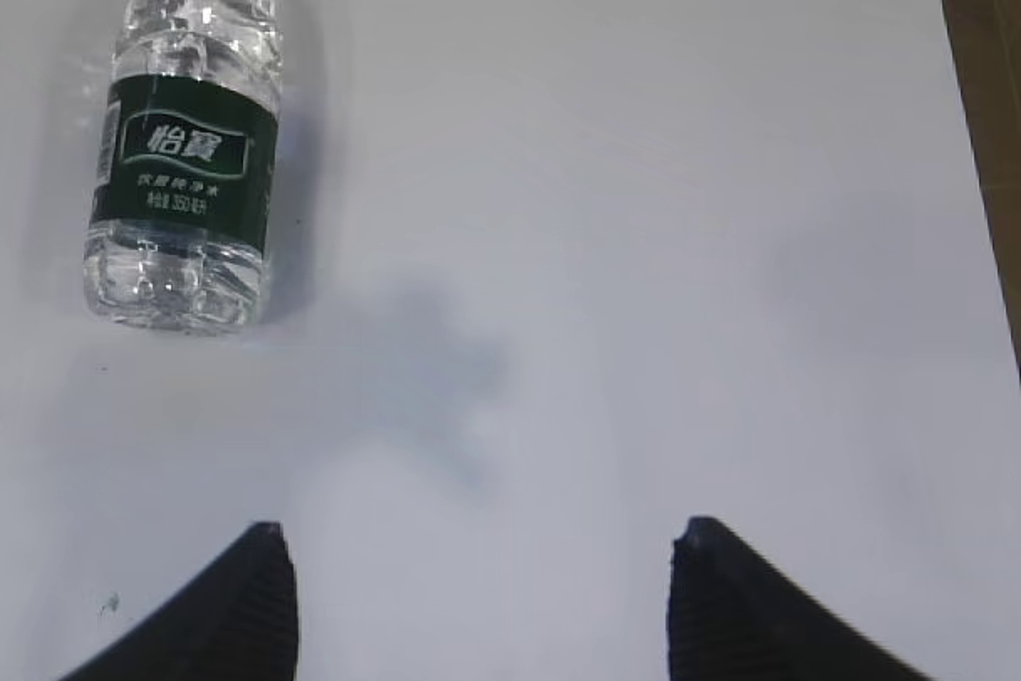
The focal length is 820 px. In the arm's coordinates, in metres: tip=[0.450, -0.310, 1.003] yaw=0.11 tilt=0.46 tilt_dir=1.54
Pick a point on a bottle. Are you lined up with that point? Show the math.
Bottle: pixel (176, 260)
Where the gripper would land: (432, 450)
Error right in the image ≈ -0.091 m
Error up in the image ≈ 0.070 m
Image right, in the arm's axes = (cos(yaw), sin(yaw)) = (cos(0.11), sin(0.11)) = (0.994, 0.110)
Image up, in the arm's axes = (-sin(yaw), cos(yaw)) = (-0.110, 0.994)
Move = error right × image right + error up × image up = -0.091 × (0.994, 0.110) + 0.070 × (-0.110, 0.994) = (-0.098, 0.060) m
Goal = tip + move = (0.450, -0.310) + (-0.098, 0.060) = (0.352, -0.250) m
Length of the move = √((-0.098)² + 0.060²) = 0.115 m
Lined up (within 0.02 m)? 0.115 ≥ 0.02, so no
